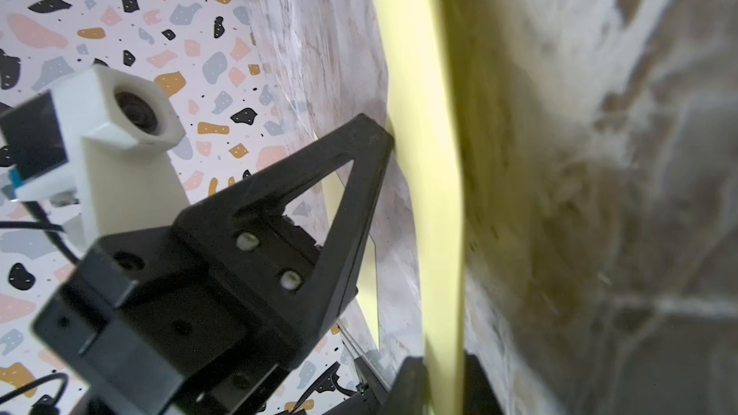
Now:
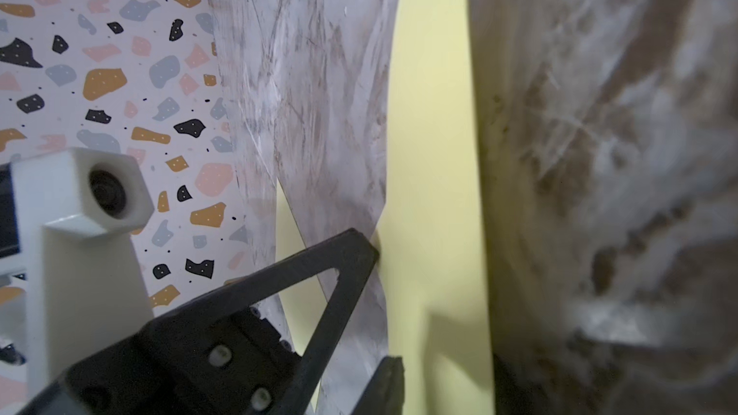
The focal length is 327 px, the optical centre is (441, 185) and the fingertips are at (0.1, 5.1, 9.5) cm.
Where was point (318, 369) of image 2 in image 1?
[347, 252]
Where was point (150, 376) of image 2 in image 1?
[184, 257]
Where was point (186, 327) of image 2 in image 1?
[212, 214]
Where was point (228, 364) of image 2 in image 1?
[255, 248]
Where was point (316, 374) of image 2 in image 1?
[346, 258]
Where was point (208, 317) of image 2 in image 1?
[232, 205]
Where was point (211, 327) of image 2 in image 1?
[237, 216]
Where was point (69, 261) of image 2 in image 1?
[112, 173]
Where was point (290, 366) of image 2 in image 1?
[318, 255]
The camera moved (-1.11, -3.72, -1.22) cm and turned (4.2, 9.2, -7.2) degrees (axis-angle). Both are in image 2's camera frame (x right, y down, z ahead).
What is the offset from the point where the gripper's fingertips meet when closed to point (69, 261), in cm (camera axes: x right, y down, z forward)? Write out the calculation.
Match in image 1: (112, 173)
Lens distortion: small
Corrected for the turn = (112, 173) rotated by (-4.2, -9.2, 7.2) degrees = (-9, 144)
Shift in y = 144 − 261 = -117 px
Pixels from centre = 144 − 185 = -41 px
Depth = (focal length × move down − pixels from centre × move ahead) ÷ shift = (327 × (-3.72) − (-41) × (-1.22)) ÷ (-117) = (-1216.44 − 50.02) ÷ (-117) = -1266.46 ÷ (-117) = 10.8 cm
Right of the camera ≈ -12.4 cm
Down from the camera ≈ 2.4 cm
Offset = (right, down, depth) − fingertips = (-12.4, 2.4, 10.8) − (0.1, 5.1, 9.5) = (-12.5, -2.7, 1.3) cm
Is that point where the fingertips would close? no
